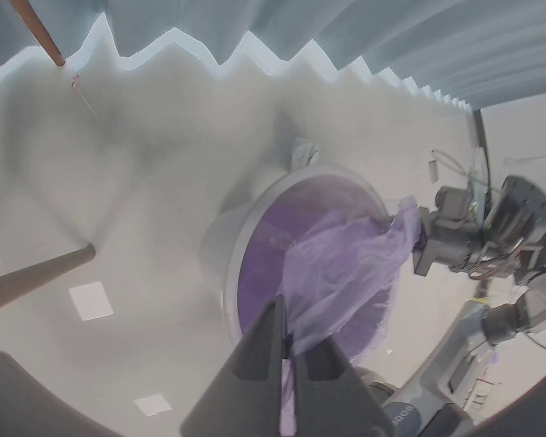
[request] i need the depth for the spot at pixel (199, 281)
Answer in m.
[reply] 0.451 m
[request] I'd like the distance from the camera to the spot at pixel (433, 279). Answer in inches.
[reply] 38.5 in
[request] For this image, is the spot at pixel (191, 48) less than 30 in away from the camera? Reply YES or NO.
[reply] YES
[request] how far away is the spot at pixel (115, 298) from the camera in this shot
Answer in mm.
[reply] 372 mm
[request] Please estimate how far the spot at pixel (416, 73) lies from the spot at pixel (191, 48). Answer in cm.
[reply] 91.7 cm
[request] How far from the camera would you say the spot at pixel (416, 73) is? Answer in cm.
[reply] 66.2 cm
